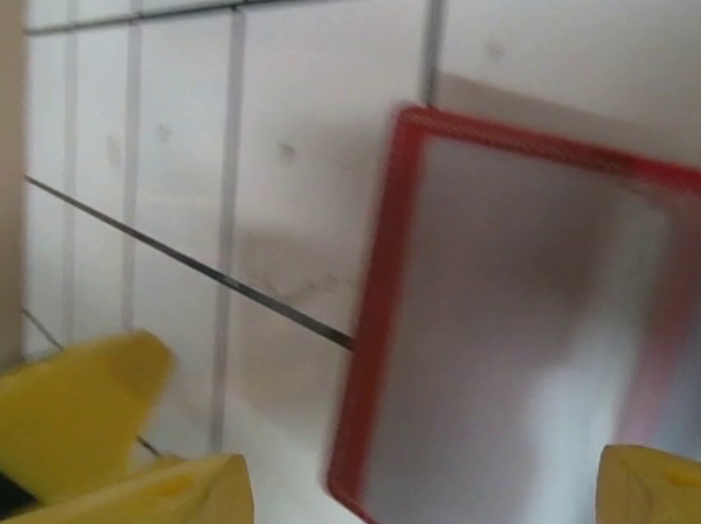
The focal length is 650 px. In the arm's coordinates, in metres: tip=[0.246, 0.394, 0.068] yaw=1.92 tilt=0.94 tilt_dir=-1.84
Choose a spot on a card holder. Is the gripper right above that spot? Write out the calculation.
Card holder: at (540, 388)
Going straight down, the gripper lands at: (619, 420)
Gap right in the image ≈ -0.019 m
Gap up in the image ≈ 0.004 m
Image right, in the arm's axes = (cos(yaw), sin(yaw)) = (cos(1.92), sin(1.92)) = (-0.342, 0.940)
Image up, in the arm's axes = (-sin(yaw), cos(yaw)) = (-0.940, -0.342)
Move = gap right × image right + gap up × image up = -0.019 × (-0.342, 0.940) + 0.004 × (-0.940, -0.342) = (0.003, -0.019) m
Goal = tip + move = (0.246, 0.394) + (0.003, -0.019) = (0.249, 0.375) m
Length of the move = √(0.003² + (-0.019)²) = 0.019 m
Lined up (within 0.02 m)? 0.019 < 0.02, so yes
